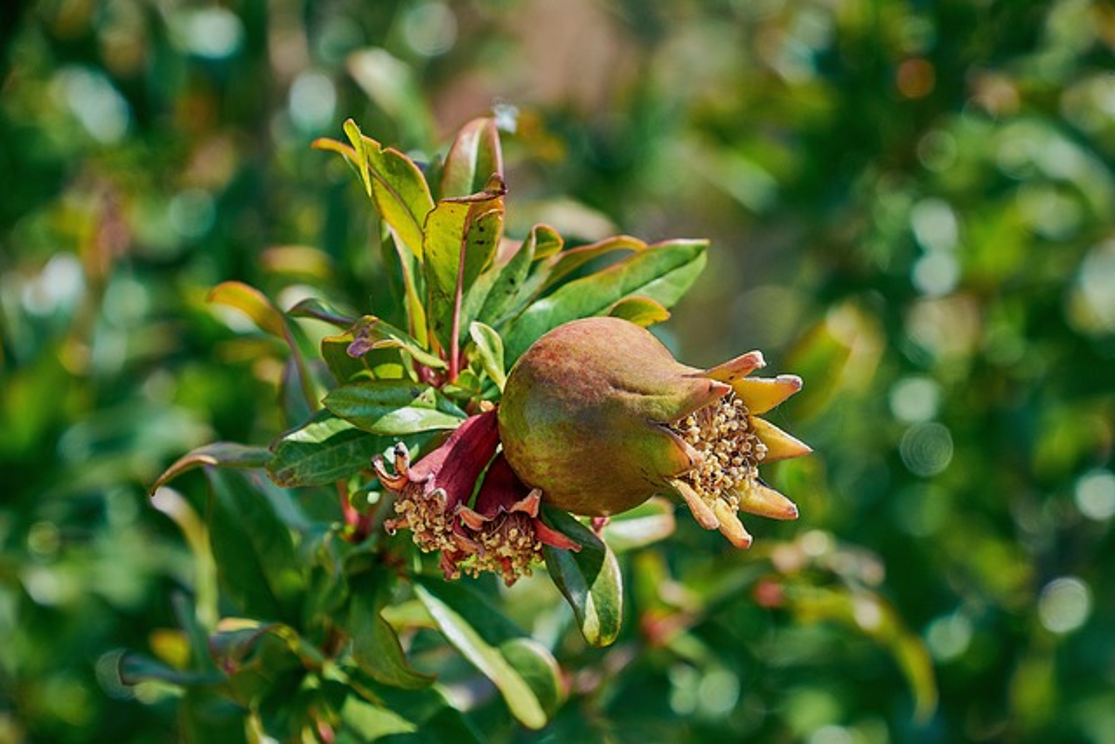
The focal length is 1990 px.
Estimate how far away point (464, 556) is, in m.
0.378
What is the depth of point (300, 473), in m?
0.382
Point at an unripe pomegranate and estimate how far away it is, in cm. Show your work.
Position in the image: (641, 426)
Endpoints: (506, 394), (805, 453)
Size in the image = √((805 - 506)² + (453 - 394)²) = 305 px
Physical size ≈ 5.6 cm
Distance = focal length × physical size / size in the image = 1990 × 5.6 / 305 = 36.5 cm
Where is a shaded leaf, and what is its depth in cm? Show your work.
Position in the image: (459, 253)
Endpoints: (432, 335), (495, 178)
Size in the image = √((495 - 432)² + (335 - 178)²) = 169 px
Physical size ≈ 3.3 cm
Distance = focal length × physical size / size in the image = 1990 × 3.3 / 169 = 38.9 cm
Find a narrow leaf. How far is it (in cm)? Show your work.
Position in the image: (612, 288)
Endpoints: (504, 335), (706, 246)
Size in the image = √((706 - 504)² + (335 - 246)²) = 221 px
Physical size ≈ 4.6 cm
Distance = focal length × physical size / size in the image = 1990 × 4.6 / 221 = 41.4 cm
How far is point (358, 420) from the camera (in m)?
0.377
